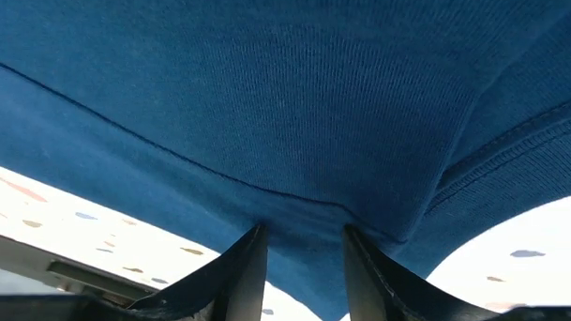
Prompt: How far off is the navy cloth at (x=409, y=99) from the hand's fingertips? Use a full sentence.
Response: From the fingertips, the distance to the navy cloth at (x=409, y=99) comes to 0.078 m.

